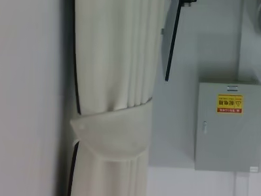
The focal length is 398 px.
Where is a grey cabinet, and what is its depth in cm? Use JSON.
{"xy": [229, 123], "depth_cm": 355.7}
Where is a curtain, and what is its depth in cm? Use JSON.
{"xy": [111, 82], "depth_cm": 82.3}
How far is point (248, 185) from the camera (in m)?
3.669
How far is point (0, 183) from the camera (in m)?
0.590
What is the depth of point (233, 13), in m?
3.375
